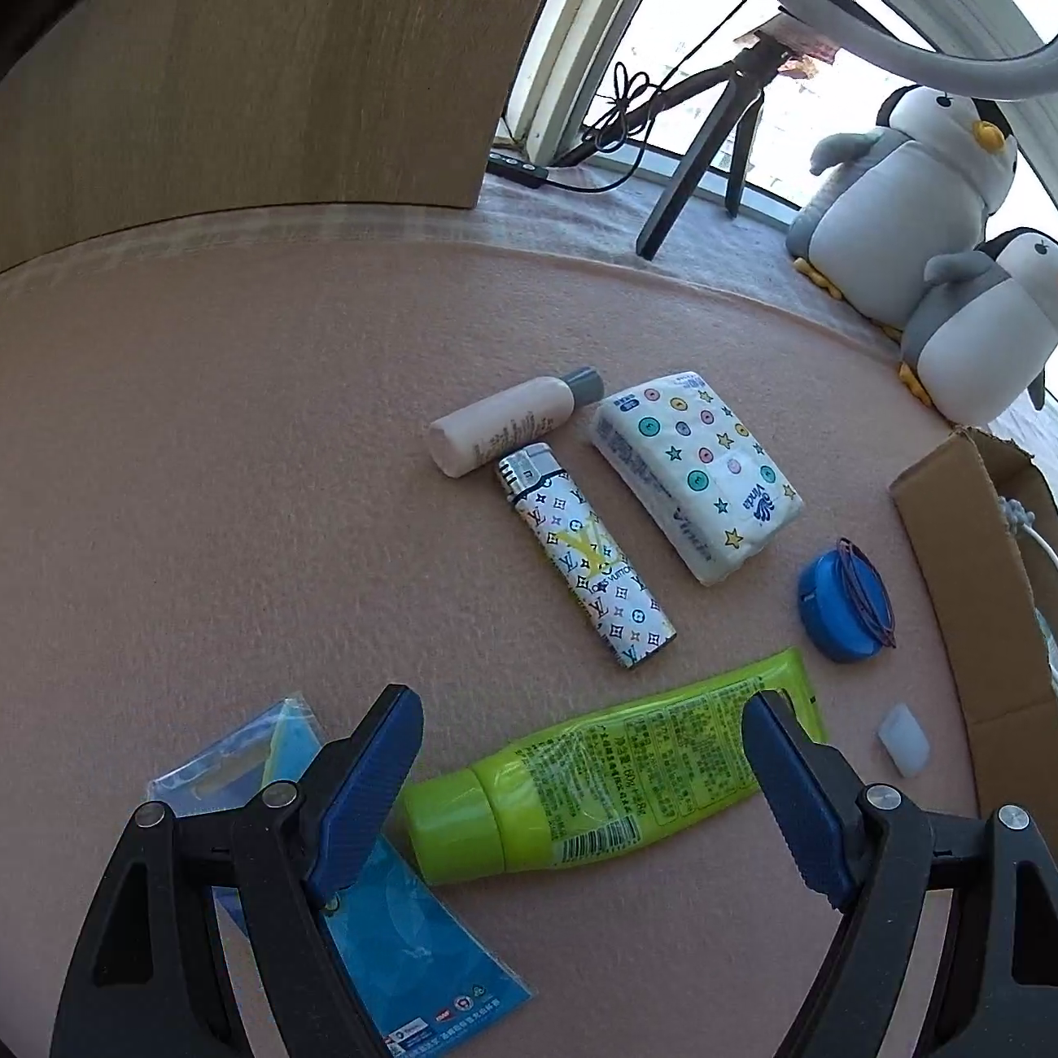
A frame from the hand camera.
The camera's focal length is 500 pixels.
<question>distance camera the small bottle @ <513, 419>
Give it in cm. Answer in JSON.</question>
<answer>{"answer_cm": 16.3}</answer>
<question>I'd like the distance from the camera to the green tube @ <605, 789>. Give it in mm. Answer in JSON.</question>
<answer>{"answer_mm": 127}</answer>
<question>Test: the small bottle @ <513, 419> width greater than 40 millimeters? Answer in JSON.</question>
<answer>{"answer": false}</answer>
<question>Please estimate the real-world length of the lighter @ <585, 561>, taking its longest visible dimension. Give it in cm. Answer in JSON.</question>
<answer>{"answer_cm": 8.1}</answer>
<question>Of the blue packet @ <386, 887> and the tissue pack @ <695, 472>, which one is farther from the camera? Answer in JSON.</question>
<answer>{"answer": "tissue pack"}</answer>
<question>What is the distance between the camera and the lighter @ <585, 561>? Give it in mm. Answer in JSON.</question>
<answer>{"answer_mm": 159}</answer>
